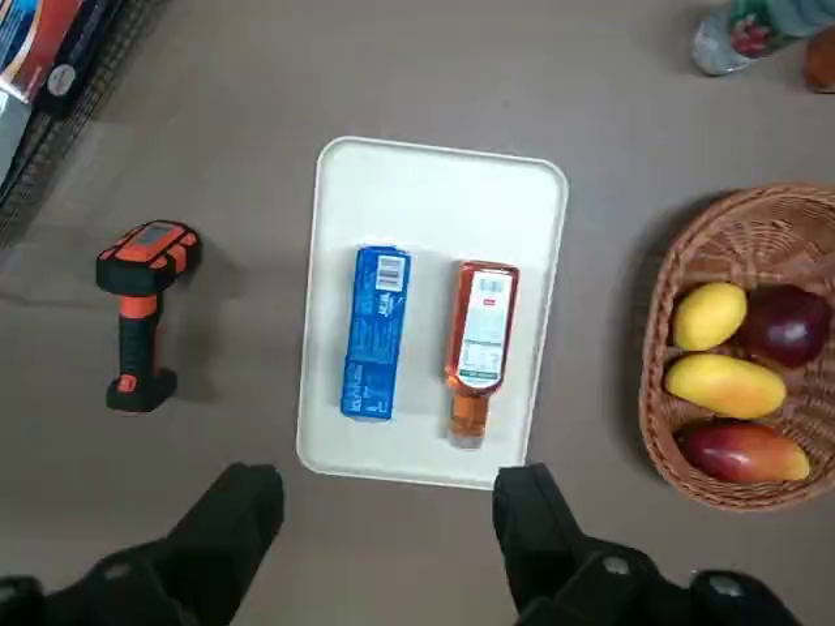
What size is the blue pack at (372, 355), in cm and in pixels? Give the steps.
Real size: about 17.6 cm
Edge pixels: (366, 416), (385, 246)
Size in pixels = sqrt((385 - 366)^2 + (416 - 246)^2) = 171 px
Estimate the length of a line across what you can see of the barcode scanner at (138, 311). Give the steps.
Real size: about 19.8 cm
Edge pixels: (120, 410), (156, 220)
Size in pixels = sqrt((156 - 120)^2 + (410 - 220)^2) = 193 px
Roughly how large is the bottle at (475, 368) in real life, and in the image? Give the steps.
Real size: about 20.1 cm
Edge pixels: (465, 447), (490, 262)
Size in pixels = sqrt((490 - 465)^2 + (447 - 262)^2) = 187 px
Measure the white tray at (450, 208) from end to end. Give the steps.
Real size: about 38.0 cm
Edge pixels: (405, 480), (446, 149)
Size in pixels = sqrt((446 - 405)^2 + (480 - 149)^2) = 334 px
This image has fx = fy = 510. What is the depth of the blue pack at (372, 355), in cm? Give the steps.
Depth = focal length * real size / size in pixels = 510 * 17.6 / 171 = 52.5 cm
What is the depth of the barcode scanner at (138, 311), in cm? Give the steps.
Depth = focal length * real size / size in pixels = 510 * 19.8 / 193 = 52.3 cm
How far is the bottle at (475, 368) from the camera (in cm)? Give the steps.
Depth = focal length * real size / size in pixels = 510 * 20.1 / 187 = 54.8 cm
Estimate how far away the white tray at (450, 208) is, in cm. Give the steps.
Depth = focal length * real size / size in pixels = 510 * 38.0 / 334 = 58.0 cm
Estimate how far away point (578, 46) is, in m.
0.515
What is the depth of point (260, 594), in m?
0.623
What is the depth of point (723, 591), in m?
0.087
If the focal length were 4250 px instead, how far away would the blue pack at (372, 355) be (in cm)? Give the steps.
Depth = focal length * real size / size in pixels = 4250 * 17.6 / 171 = 437.4 cm
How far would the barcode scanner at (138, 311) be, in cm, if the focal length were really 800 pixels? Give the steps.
Depth = focal length * real size / size in pixels = 800 * 19.8 / 193 = 82.1 cm
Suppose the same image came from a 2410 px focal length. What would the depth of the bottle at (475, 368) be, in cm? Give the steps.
Depth = focal length * real size / size in pixels = 2410 * 20.1 / 187 = 259.0 cm
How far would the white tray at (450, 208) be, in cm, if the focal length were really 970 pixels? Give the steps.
Depth = focal length * real size / size in pixels = 970 * 38.0 / 334 = 110.4 cm
